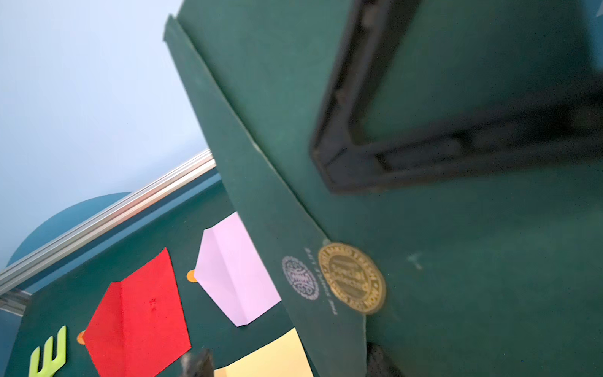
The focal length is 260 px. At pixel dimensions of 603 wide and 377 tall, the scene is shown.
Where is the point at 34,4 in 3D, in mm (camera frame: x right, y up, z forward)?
(-363, 234, 347)

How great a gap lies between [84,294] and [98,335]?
0.154 m

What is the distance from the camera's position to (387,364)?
0.079m

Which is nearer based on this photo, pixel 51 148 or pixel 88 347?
pixel 88 347

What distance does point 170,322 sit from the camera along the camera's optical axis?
1.278 feet

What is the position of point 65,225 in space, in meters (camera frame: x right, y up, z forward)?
(-0.496, -0.072, 0.507)

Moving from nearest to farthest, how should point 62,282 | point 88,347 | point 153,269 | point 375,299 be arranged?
point 375,299 < point 88,347 < point 153,269 < point 62,282

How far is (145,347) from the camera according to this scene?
37.4 cm

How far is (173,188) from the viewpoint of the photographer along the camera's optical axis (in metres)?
0.528

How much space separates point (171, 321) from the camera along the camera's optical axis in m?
0.389

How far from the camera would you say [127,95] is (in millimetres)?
448

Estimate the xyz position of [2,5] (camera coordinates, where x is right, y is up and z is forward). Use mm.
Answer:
(-394, 226, 336)

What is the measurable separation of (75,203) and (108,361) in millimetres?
304

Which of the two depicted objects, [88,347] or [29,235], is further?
[29,235]

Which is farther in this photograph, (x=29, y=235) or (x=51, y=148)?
(x=29, y=235)

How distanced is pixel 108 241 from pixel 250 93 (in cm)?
64.5

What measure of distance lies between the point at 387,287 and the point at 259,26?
0.079 meters

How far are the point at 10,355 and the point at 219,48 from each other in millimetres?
767

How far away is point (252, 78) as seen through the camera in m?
0.079

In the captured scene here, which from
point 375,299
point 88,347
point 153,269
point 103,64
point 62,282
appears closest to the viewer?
point 375,299

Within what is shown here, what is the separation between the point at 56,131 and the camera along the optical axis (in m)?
0.426

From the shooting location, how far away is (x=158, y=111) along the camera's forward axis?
481mm

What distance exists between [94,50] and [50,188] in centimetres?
26.0
